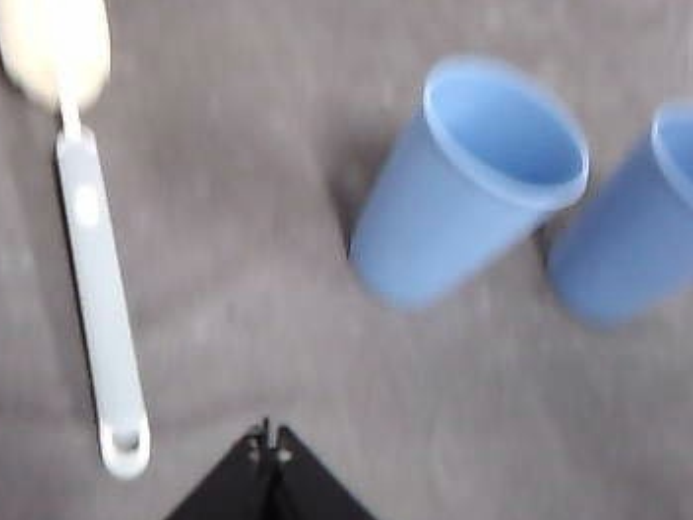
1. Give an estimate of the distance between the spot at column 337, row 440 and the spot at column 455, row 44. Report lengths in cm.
34.8 cm
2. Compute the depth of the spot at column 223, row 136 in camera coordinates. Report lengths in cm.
48.5 cm
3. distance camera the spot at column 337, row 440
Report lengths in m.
0.396 m
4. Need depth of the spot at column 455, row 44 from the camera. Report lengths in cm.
64.3 cm
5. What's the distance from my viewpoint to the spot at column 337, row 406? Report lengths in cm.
40.7 cm
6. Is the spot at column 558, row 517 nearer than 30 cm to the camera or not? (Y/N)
N
